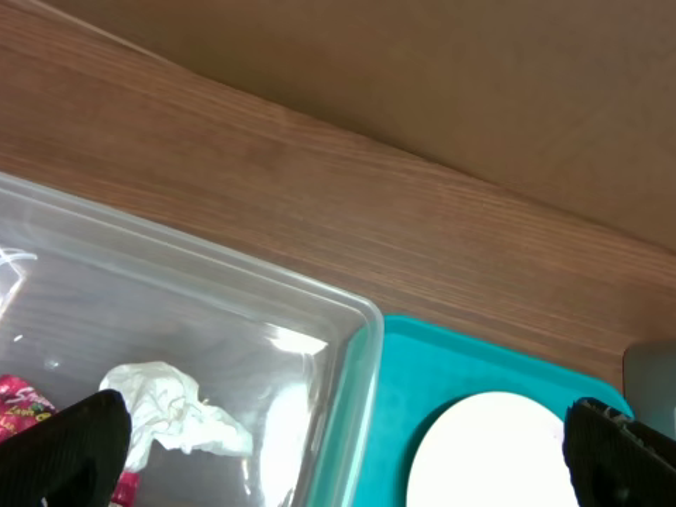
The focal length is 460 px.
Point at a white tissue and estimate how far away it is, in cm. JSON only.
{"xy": [173, 420], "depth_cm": 31.3}
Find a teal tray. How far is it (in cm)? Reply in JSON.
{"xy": [440, 366], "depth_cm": 43.0}
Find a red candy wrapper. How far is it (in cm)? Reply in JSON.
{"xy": [11, 407], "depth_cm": 30.4}
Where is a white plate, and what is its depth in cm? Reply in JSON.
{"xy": [490, 455], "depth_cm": 41.1}
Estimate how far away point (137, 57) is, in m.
0.470
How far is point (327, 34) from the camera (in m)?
0.404
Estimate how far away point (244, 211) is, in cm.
43.9
